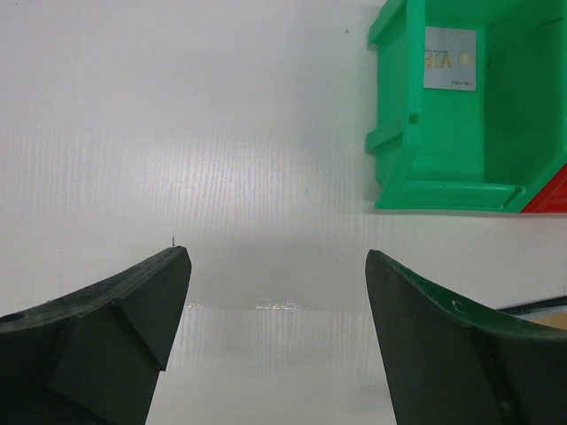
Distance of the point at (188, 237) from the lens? roughly 27.4 centimeters
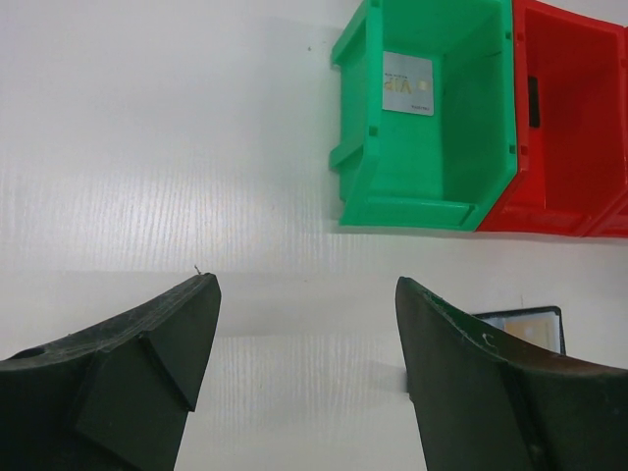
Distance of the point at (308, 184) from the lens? roughly 31.3 centimeters
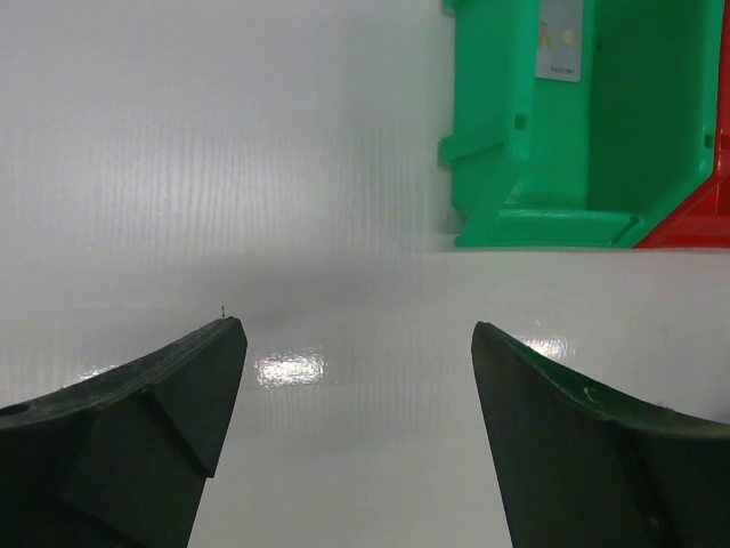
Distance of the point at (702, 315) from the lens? roughly 33.3 centimeters
